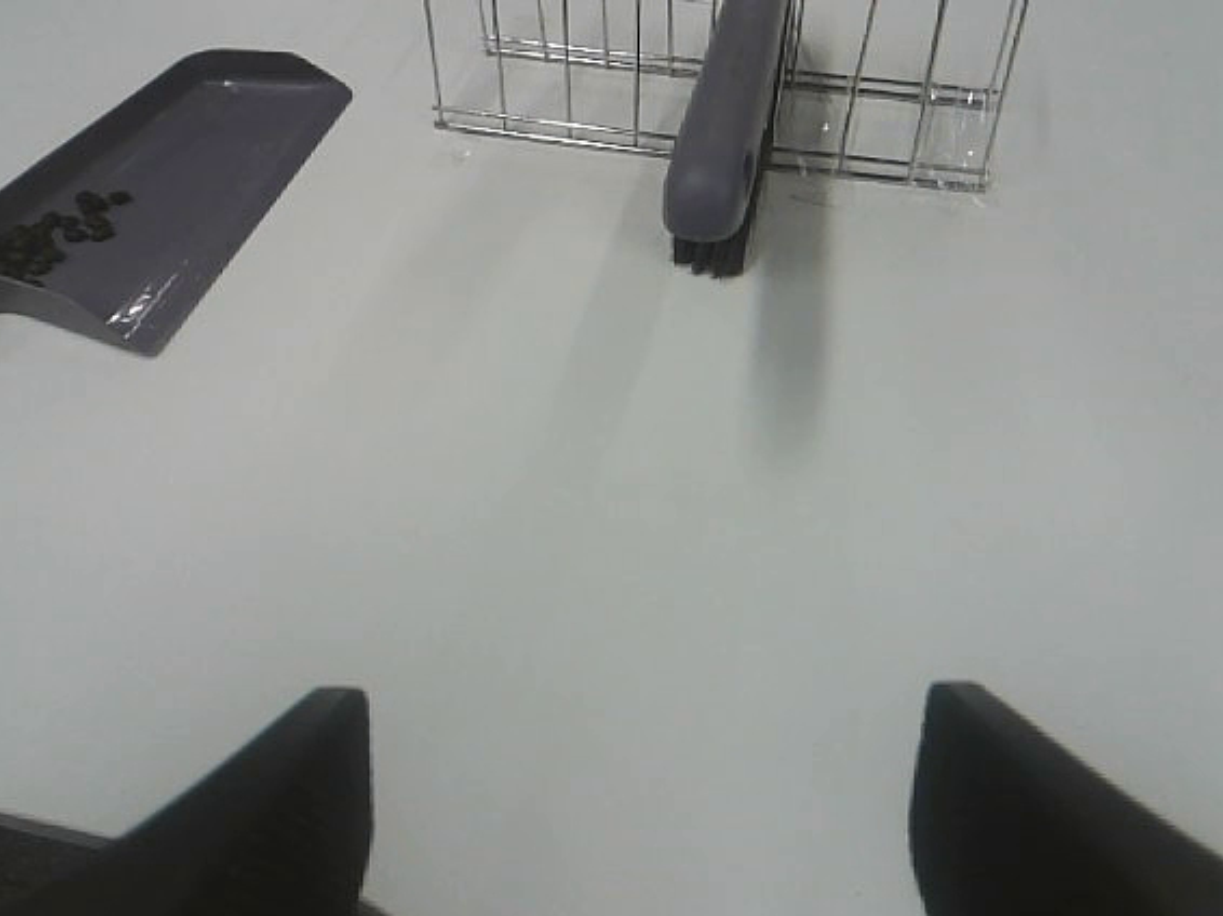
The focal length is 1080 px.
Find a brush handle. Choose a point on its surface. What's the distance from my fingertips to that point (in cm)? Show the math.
Where the fingertips would meet: pixel (642, 762), depth ≈ 12.0 cm
Brush handle: pixel (714, 171), depth ≈ 34.9 cm
Forward = object depth − fingertip depth = 34.9 − 12.0 = 22.9 cm
Right of the fingertips ≈ 2.4 cm
Down from the fingertips ≈ -13.1 cm
Total distance = √(forward² + right² + down²) = √(22.9² + 2.4² + (-13.1)²) = 26.5 cm
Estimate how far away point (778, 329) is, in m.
0.500
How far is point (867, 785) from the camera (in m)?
0.360
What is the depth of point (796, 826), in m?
0.352
